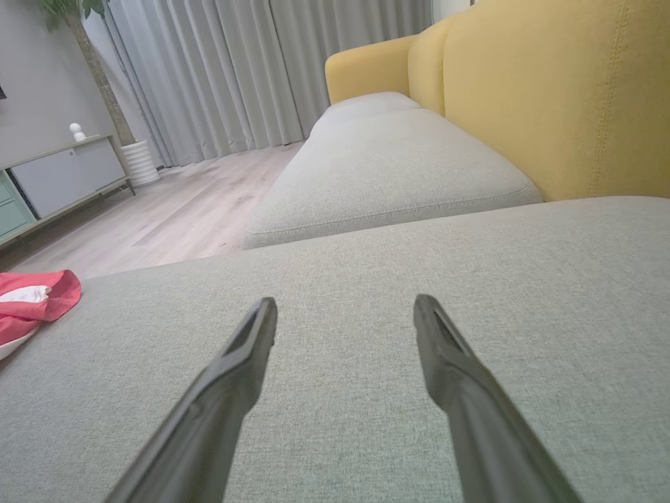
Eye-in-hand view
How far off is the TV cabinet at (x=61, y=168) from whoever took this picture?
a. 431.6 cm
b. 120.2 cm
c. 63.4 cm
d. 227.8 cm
d. 227.8 cm

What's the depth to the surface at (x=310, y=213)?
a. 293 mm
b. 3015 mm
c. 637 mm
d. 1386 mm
c. 637 mm

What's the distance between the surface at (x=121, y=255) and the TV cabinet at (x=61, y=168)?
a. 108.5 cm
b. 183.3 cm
a. 108.5 cm

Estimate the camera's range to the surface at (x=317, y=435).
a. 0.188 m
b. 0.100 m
a. 0.188 m

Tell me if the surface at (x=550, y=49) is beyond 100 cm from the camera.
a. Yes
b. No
b. No

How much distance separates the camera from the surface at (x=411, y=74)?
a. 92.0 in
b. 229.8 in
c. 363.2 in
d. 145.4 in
a. 92.0 in

